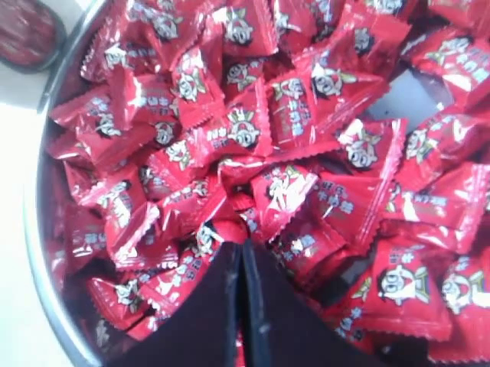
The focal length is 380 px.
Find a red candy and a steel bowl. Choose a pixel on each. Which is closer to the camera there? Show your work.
Red candy: pixel (281, 189), depth ~ 14.2 cm
Steel bowl: pixel (65, 84), depth ~ 19.4 cm
Depths: 14.2 < 19.4
Answer: red candy
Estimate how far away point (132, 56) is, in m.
0.181
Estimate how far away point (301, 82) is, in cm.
15.6
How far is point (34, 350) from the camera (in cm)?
19.6
